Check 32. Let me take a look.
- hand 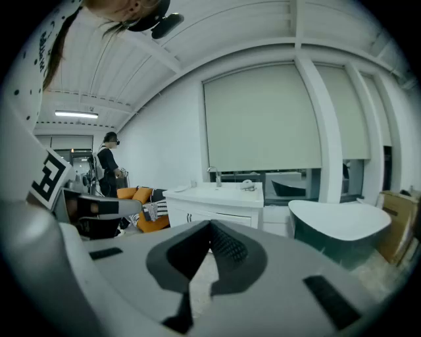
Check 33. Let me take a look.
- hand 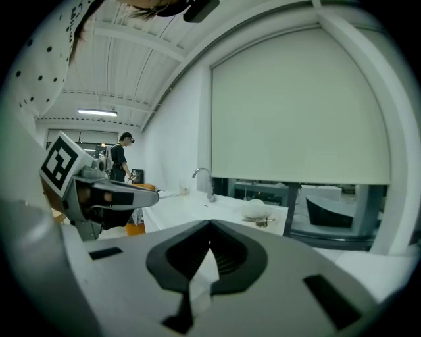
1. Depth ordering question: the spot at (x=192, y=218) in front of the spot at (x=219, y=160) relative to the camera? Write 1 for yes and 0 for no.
1
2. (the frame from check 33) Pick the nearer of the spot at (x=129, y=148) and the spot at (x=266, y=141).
The spot at (x=266, y=141).
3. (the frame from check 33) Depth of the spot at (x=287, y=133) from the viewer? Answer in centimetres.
About 58 cm.
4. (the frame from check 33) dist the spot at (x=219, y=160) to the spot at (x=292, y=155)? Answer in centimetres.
About 65 cm.
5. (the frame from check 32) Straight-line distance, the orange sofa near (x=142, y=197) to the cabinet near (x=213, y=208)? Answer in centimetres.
About 174 cm.
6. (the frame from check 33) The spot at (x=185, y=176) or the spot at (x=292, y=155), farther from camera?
The spot at (x=185, y=176).
